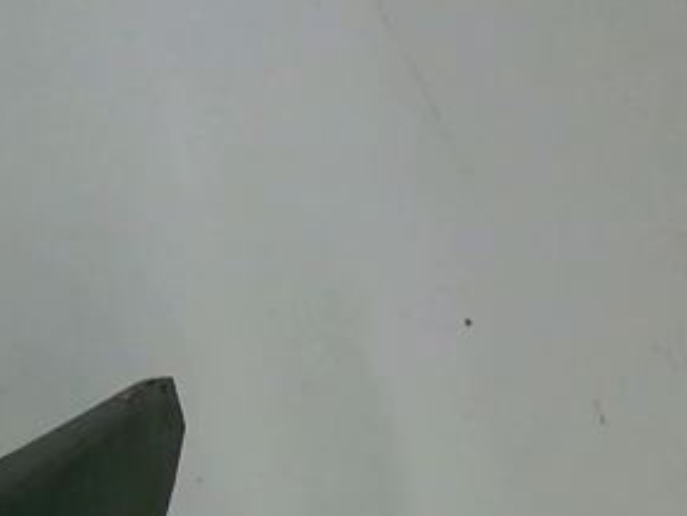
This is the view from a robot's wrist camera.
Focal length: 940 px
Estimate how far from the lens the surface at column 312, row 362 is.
35.9 cm.

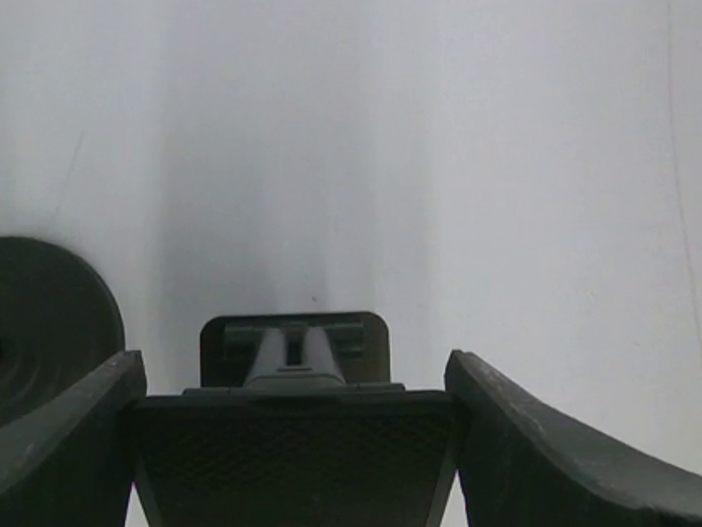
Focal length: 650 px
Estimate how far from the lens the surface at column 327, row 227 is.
31.0 cm.

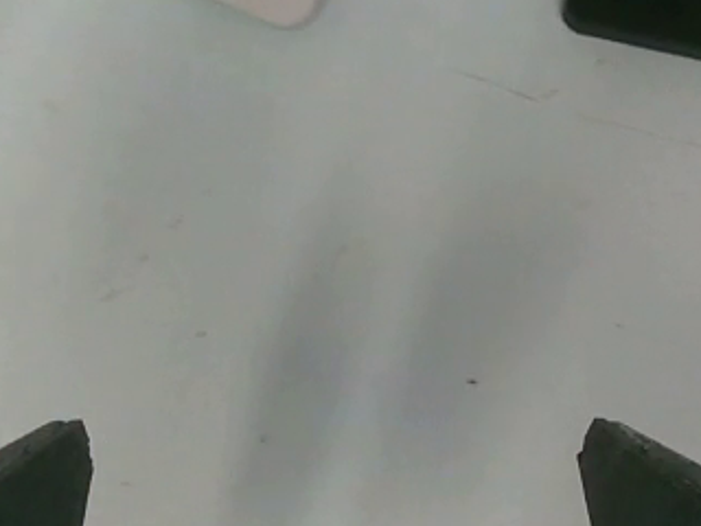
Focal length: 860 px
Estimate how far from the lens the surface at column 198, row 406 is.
27.3 cm.

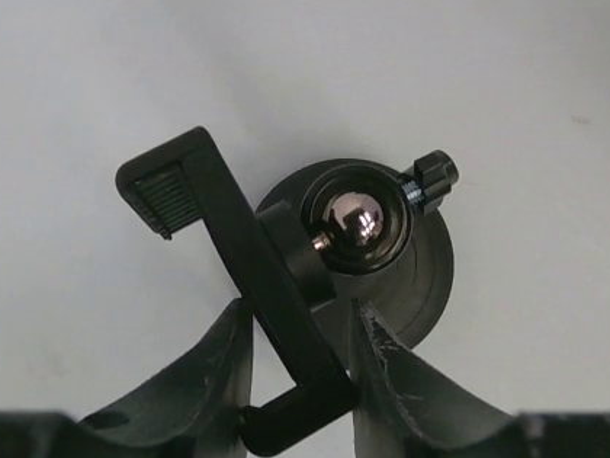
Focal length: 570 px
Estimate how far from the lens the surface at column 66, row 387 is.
34.0 cm.

